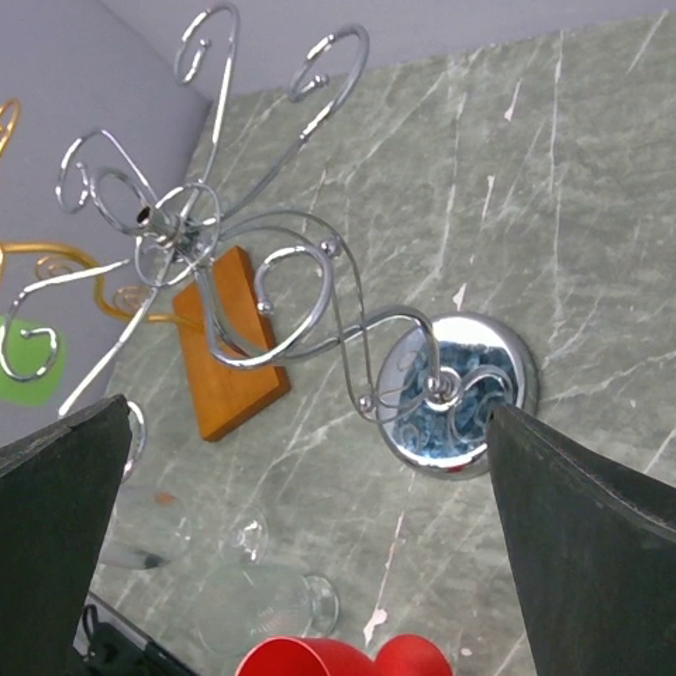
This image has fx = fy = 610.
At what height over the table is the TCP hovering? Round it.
The tool tip's height over the table is 15 in.

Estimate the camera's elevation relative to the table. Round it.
The camera is 19 in above the table.

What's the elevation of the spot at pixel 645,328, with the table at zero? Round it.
Measured up from the table, the spot at pixel 645,328 is at 0 in.

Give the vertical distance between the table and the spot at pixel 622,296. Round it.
Measured up from the table, the spot at pixel 622,296 is at 0 in.

